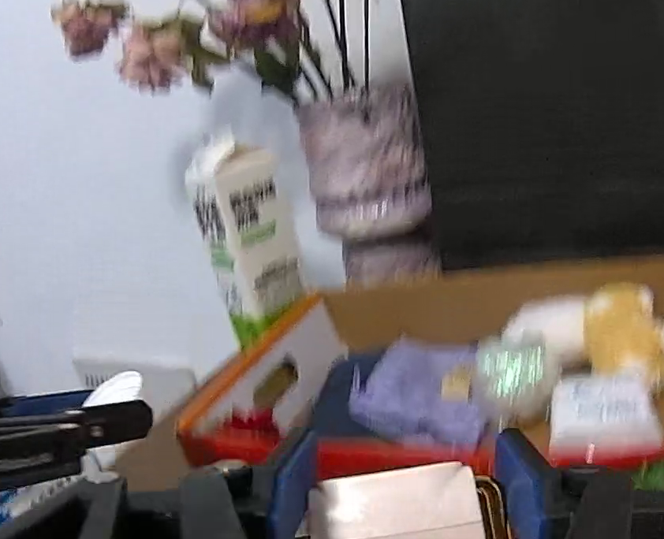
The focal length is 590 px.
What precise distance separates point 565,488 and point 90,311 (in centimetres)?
118.1

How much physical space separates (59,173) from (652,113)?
99.9cm

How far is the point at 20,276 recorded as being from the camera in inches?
49.33

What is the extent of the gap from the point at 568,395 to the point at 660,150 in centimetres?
23.2

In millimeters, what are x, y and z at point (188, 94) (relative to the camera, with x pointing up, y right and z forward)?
(250, -210, 803)

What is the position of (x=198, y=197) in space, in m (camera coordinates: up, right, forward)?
(0.073, -0.136, 0.580)

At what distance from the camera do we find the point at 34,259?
3.910 ft

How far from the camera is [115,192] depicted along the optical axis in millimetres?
962

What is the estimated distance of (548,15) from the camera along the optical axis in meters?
0.435

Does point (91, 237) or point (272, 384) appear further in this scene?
point (91, 237)

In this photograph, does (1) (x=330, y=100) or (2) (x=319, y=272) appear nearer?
(1) (x=330, y=100)

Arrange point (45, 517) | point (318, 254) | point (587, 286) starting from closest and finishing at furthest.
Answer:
point (45, 517)
point (587, 286)
point (318, 254)

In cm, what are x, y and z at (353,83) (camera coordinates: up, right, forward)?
(17.8, 1.8, 54.0)

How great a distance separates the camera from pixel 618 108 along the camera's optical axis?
42.5 cm

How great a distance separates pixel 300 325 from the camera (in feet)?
1.647

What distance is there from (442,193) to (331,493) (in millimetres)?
445

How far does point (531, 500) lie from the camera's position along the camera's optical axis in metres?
0.092

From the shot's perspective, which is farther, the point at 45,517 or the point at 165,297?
the point at 165,297

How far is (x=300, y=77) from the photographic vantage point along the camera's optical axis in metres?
0.566

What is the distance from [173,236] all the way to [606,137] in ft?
2.254

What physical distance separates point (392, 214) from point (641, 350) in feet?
0.945

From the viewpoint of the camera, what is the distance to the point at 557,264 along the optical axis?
503mm

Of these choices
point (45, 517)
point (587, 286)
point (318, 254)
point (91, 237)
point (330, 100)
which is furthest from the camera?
point (91, 237)
